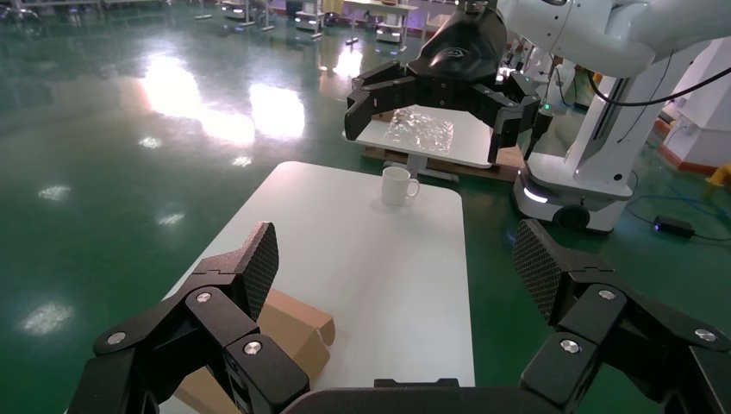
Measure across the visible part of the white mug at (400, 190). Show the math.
Actual span ~ 10.2 cm
Endpoints: (400, 167), (400, 204)
Span in pixels = 204 - 167 = 37 px
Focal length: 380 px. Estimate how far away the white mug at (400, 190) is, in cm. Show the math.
Depth = focal length * actual span / span in pixels = 380 * 10.2 / 37 = 104.8 cm
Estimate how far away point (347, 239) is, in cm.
90.3
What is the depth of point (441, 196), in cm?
110.0
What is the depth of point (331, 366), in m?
0.622
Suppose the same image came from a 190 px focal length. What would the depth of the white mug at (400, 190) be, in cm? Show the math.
Depth = focal length * actual span / span in pixels = 190 * 10.2 / 37 = 52.4 cm
